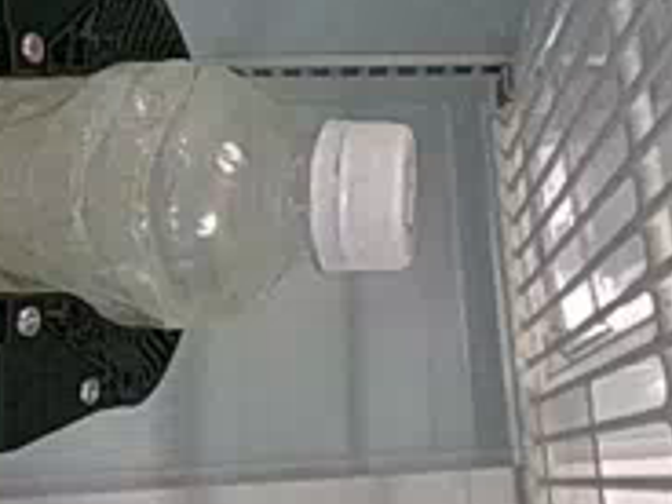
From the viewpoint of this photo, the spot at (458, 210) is forty centimetres away.
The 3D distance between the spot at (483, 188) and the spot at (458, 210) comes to two centimetres.
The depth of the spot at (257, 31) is thirty-six centimetres.
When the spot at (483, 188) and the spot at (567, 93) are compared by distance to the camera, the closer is the spot at (567, 93).
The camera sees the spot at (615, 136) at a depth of twenty-three centimetres.
